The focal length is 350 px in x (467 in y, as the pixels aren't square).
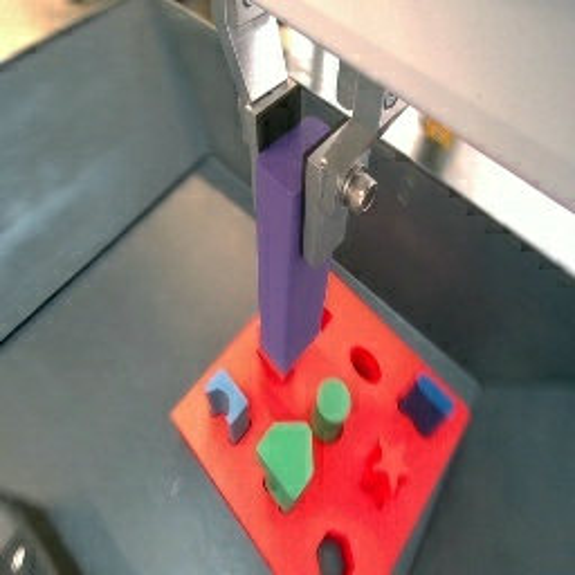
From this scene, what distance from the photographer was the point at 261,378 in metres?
0.389

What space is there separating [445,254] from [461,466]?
0.600 feet

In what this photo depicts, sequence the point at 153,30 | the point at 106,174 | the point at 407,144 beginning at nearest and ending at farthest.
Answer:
the point at 407,144 → the point at 106,174 → the point at 153,30

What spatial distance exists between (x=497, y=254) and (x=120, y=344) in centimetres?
45.7

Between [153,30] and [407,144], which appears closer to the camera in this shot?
[407,144]

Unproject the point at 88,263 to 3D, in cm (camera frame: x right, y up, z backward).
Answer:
(-27.7, 2.5, -50.2)

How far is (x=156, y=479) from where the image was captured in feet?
1.269

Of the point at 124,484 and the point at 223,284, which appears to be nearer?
the point at 124,484

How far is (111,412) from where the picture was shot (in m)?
0.415

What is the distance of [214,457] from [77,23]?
0.481m

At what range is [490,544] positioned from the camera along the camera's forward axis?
32.8 cm

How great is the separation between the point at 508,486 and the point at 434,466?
0.074 meters

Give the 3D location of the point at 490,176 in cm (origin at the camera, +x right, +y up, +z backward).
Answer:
(24.1, 9.6, -39.9)

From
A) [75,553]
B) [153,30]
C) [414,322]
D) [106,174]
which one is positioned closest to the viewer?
[75,553]

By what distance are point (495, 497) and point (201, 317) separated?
0.370 m

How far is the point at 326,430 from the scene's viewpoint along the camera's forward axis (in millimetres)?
337

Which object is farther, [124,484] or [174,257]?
[174,257]

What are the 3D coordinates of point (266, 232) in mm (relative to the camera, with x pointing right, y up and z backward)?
(-6, 18, -153)

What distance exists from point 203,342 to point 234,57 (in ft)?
1.199

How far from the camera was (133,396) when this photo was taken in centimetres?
42.5

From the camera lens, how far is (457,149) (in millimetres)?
418

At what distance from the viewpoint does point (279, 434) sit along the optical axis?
0.263m

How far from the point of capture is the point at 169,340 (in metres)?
0.458
